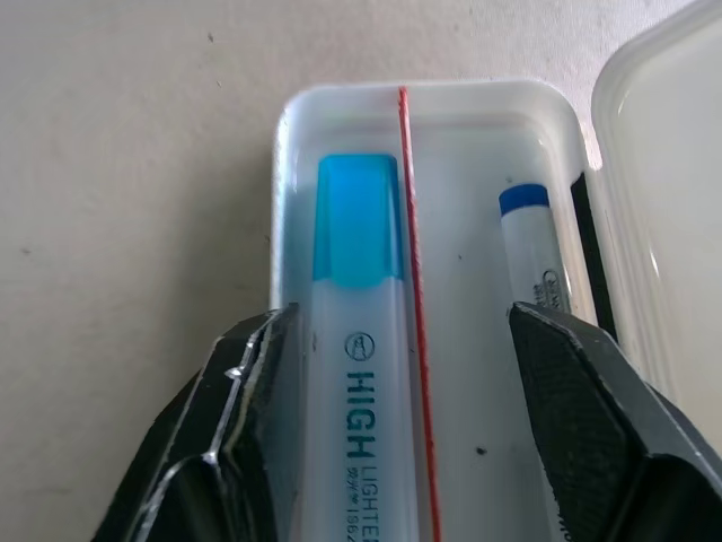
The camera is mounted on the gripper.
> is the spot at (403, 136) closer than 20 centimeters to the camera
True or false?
true
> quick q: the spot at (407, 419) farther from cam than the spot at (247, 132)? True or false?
false
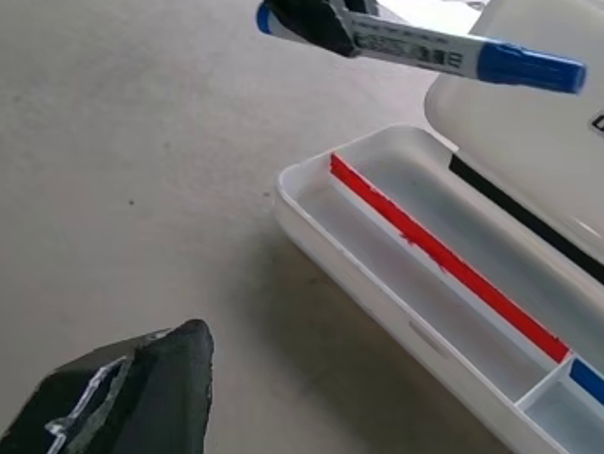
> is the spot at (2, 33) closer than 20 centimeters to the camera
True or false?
false
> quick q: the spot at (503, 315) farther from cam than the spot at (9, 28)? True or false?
false
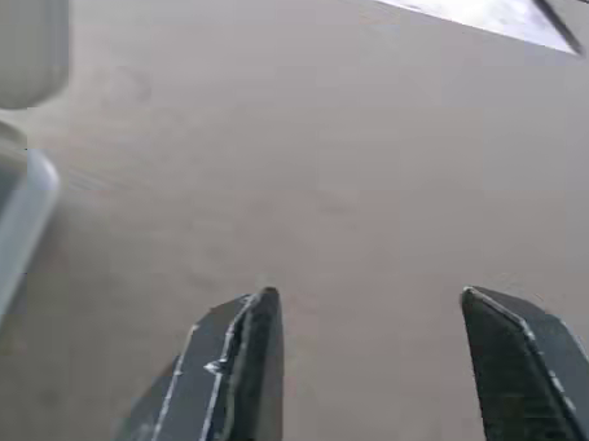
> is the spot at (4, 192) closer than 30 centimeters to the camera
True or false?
true
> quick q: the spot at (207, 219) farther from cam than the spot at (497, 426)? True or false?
true
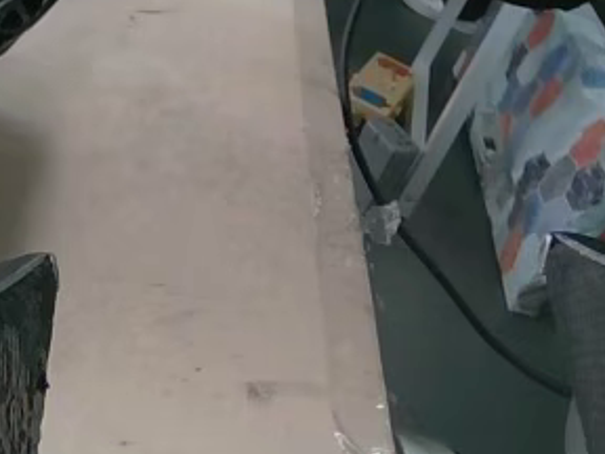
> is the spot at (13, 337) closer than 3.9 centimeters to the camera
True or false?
false
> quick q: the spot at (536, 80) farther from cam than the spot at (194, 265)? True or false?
true
